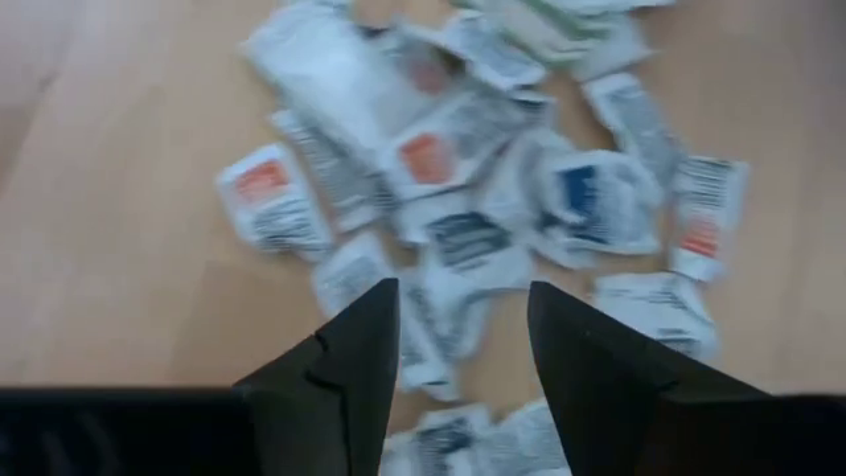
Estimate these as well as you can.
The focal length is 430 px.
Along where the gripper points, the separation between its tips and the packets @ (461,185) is 2.7 inches.
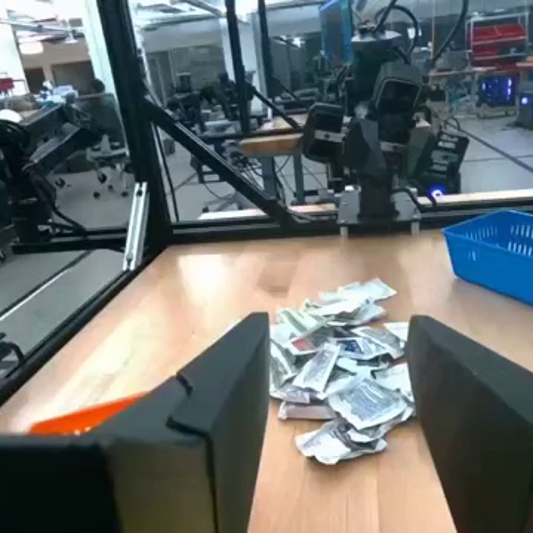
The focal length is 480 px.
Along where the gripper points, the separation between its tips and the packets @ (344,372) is 9.7 inches.
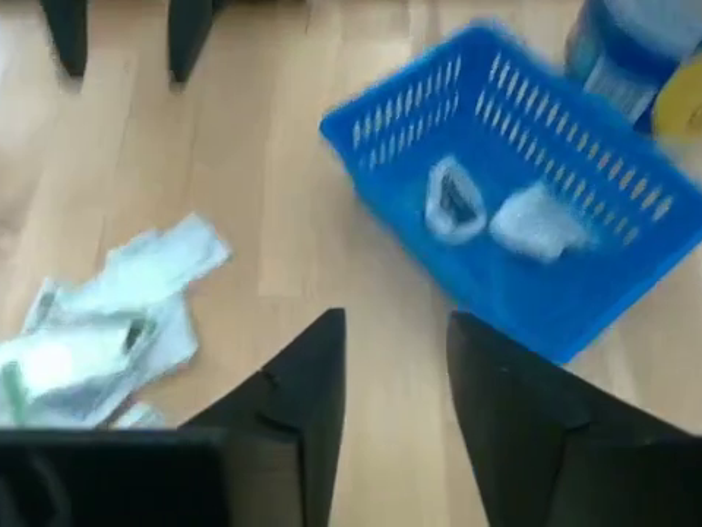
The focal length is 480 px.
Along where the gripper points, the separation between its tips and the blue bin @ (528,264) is 5.7 inches.
